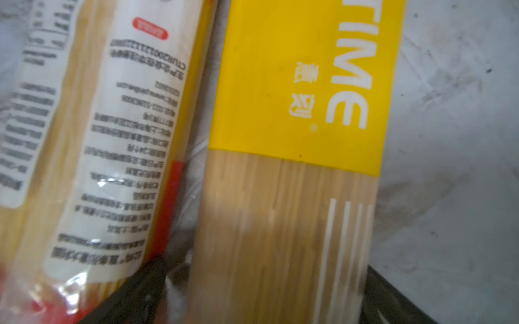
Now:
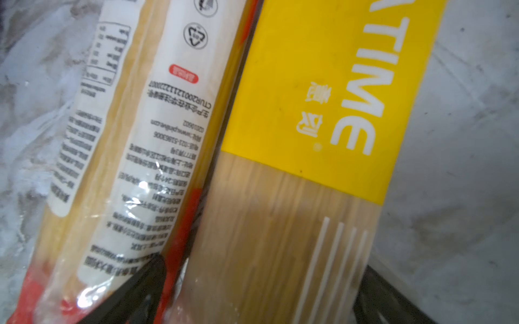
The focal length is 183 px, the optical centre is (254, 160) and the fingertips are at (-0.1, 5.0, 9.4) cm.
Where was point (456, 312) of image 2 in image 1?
[402, 280]
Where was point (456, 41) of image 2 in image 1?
[410, 25]
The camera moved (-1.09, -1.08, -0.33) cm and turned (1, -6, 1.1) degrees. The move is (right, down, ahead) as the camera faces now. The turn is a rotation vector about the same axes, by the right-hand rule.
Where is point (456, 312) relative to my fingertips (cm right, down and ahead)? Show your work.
Match in image 1: (402, 280)
Lens distortion: small
With the camera's turn undone = (402, 280) rotated by (-1, 6, -1.1) degrees = (442, 294)
Disparity in y = 294 - 312 = -18 px
Pixels from centre = 294 - 160 = 134 px
Depth = (focal length * move down - pixels from centre * move ahead) / disparity = (183 * (-1.08) - 134 * (-0.33)) / (-18) = (-197.64 - (-44.22)) / (-18) = -153.42 / (-18) = 8.5 cm
Right of the camera ~ 9.4 cm
Down from the camera ~ 6.7 cm
Offset = (right, down, depth) - fingertips = (9.4, 6.7, 8.5) - (-0.1, 5.0, 9.4) = (9.5, 1.7, -0.9) cm
Is that point where the fingertips would close? no
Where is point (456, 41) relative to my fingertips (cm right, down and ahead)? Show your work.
Match in image 1: (410, 25)
Lens distortion: small
With the camera's turn undone = (410, 25) rotated by (-1, 6, -1.1) degrees = (441, 13)
Disparity in y = 13 - 41 = -28 px
Pixels from centre = 13 - 160 = -147 px
Depth = (focal length * move down - pixels from centre * move ahead) / disparity = (183 * (-1.08) - (-147) * (-0.33)) / (-28) = (-197.64 - 48.51) / (-28) = -246.15 / (-28) = 8.8 cm
Right of the camera ~ 9.7 cm
Down from the camera ~ -5.4 cm
Offset = (right, down, depth) - fingertips = (9.7, -5.4, 8.8) - (-0.1, 5.0, 9.4) = (9.8, -10.4, -0.6) cm
Is that point where the fingertips would close? no
